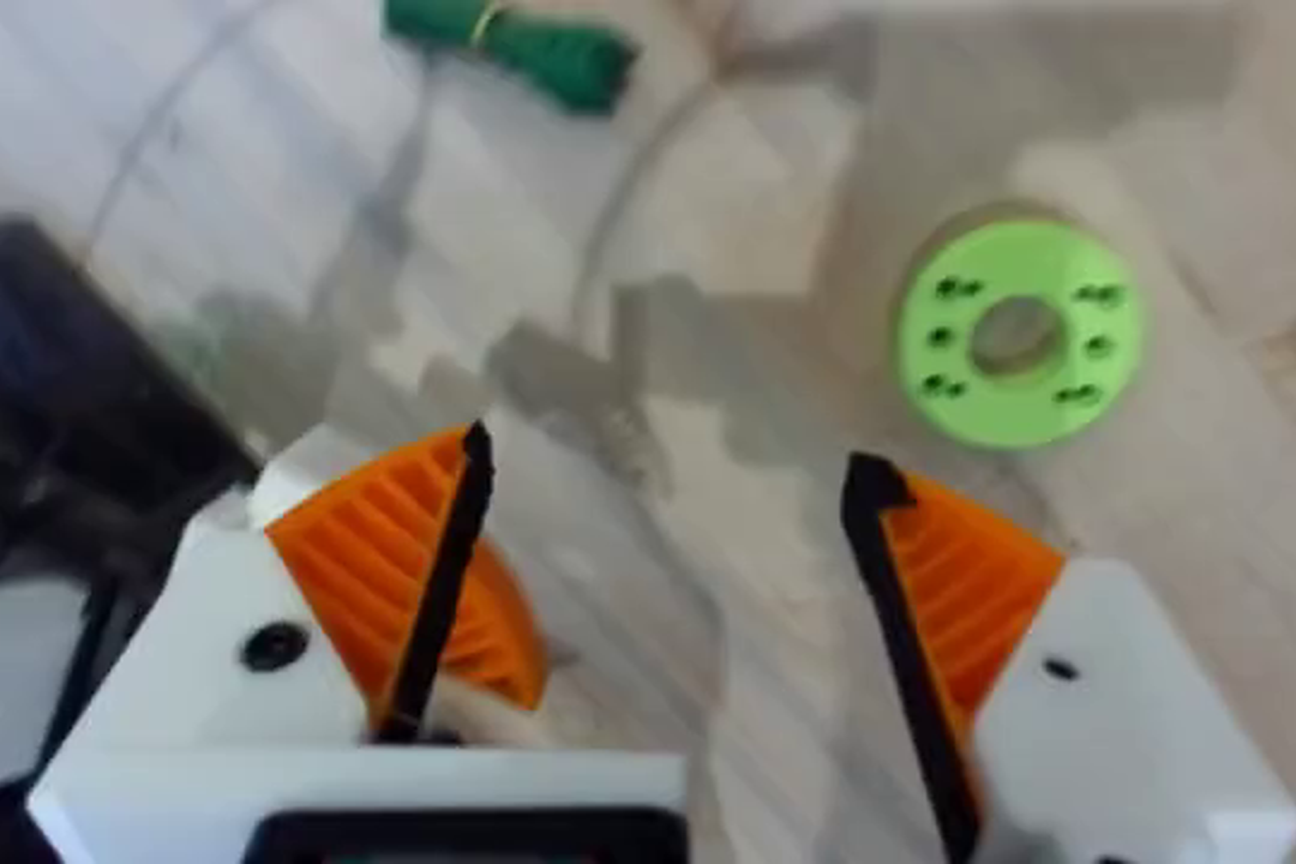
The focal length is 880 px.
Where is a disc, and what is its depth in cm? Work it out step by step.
Pixel: (1016, 330)
Opposite edges: (898, 334), (1143, 334)
Size in the image = 1143 - 898 = 245 px
Physical size ≈ 8.8 cm
Depth = focal length × physical size / size in the image = 880 × 8.8 / 245 = 31.6 cm
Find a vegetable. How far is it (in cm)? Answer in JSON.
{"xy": [514, 39], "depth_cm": 32.8}
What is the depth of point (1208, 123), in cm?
31.5
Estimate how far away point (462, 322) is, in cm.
39.6
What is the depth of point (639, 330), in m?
0.382
